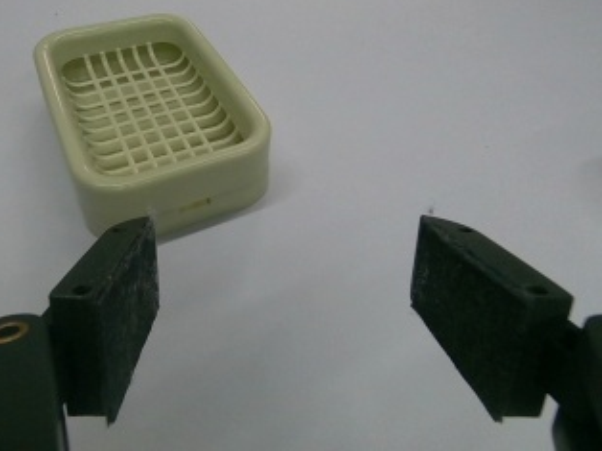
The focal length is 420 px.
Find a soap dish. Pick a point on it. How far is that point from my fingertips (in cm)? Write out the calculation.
Where the fingertips would meet: at (277, 248), depth ≈ 11.4 cm
Soap dish: at (152, 114), depth ≈ 20.1 cm
Ahead = object depth - fingertip depth = 20.1 - 11.4 = 8.7 cm
Right of the fingertips ≈ -5.3 cm
Down from the fingertips ≈ -5.9 cm
Straight-line distance = sqrt(ahead^2 + right^2 + down^2) = sqrt(8.7^2 + (-5.3)^2 + (-5.9)^2) = 11.8 cm
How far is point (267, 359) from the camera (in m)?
0.15
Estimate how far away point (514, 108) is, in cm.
24.8
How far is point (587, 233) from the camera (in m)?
0.19
